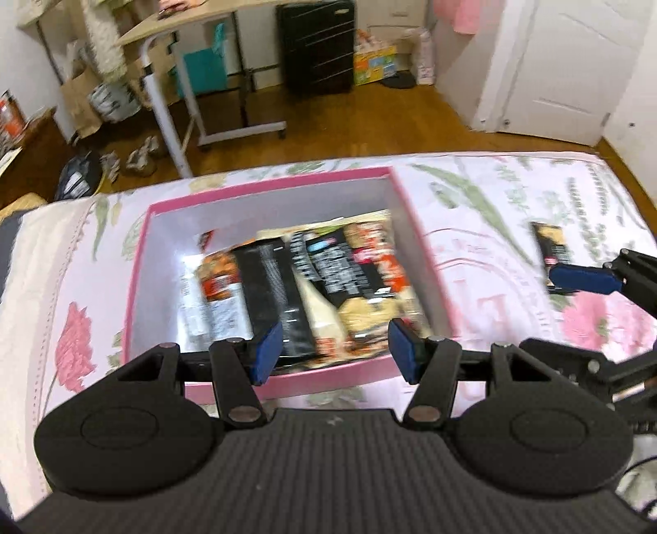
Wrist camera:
How far from the camera would you say the small dark snack packet located at 550,242 is? [cm] A rough figure will do. Write numbers in words. Answer: Thirty-eight centimetres
I'd like to know how much farther the pink box located at 263,187 is than the black packet located at 269,295 from where the camera is. [cm] A rough figure will do. Write numbers in words. Answer: Seven centimetres
Out of the dark cracker bag located at 349,271 and the spot at 99,204, which one is the farther away? Answer: The spot at 99,204
What's the length of the vector from the small dark snack packet located at 550,242 to the black packet located at 269,295? [cm] A rough figure will do. Write numbers in words. Answer: Forty-one centimetres
Farther one, the spot at 491,368 or the spot at 500,178? Answer: The spot at 500,178
Which is nearer to the camera, would you say: the spot at 544,461 or the spot at 506,235? Answer: The spot at 544,461
How much is the distance from the dark cracker bag located at 349,271 to the pink box located at 263,187? [cm] A rough figure will do. Write numbers in words. Answer: Thirteen centimetres
